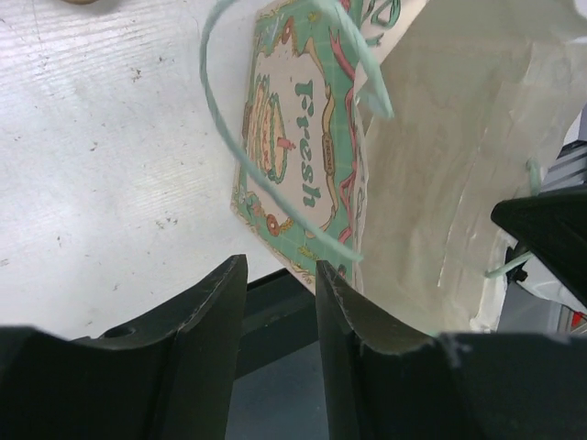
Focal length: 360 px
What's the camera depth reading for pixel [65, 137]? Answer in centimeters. 33.2
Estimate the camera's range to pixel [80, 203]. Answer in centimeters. 35.7
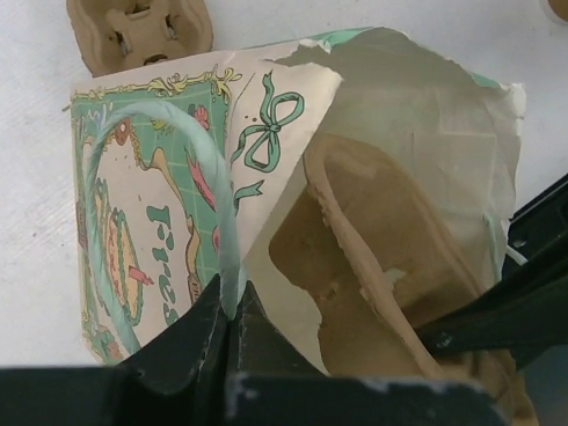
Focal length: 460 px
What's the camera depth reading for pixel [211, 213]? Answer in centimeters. 15.2
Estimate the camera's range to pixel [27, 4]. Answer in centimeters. 40.6
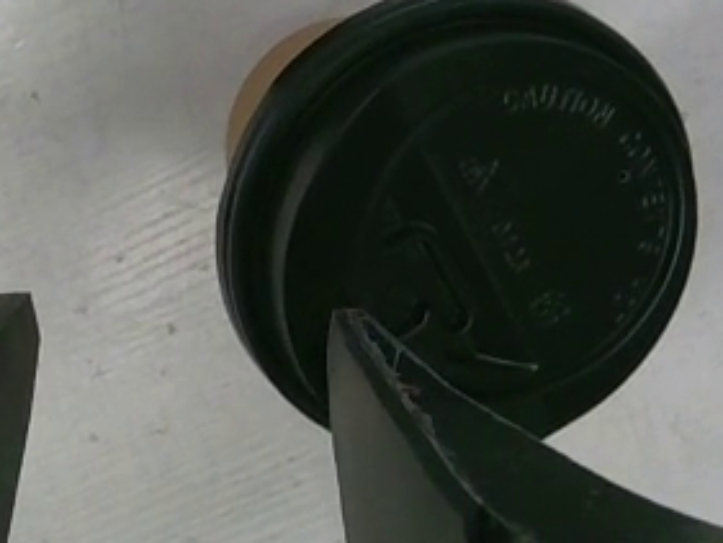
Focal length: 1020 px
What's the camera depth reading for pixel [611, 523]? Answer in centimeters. 7.7
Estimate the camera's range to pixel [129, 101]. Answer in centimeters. 25.8
